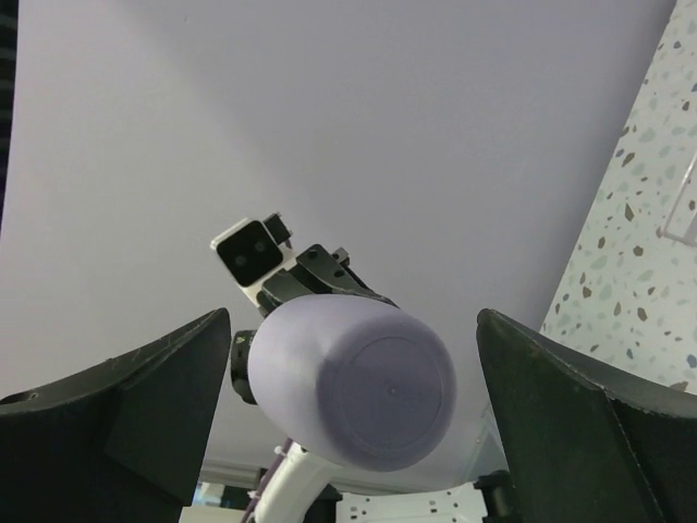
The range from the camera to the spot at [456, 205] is 73.4 centimeters.
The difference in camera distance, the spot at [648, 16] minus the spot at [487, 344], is 53.9 centimeters.
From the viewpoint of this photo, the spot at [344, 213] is 71.8 centimeters away.
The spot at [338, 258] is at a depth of 33.6 centimeters.
